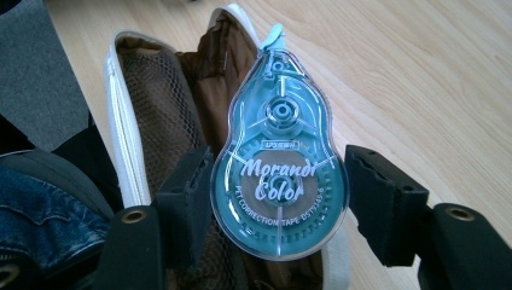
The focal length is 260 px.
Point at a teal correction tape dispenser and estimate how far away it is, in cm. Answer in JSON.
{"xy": [279, 185], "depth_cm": 8.0}
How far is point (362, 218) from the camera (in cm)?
8.3
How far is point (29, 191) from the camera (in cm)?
25.4
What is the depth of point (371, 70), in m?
0.286
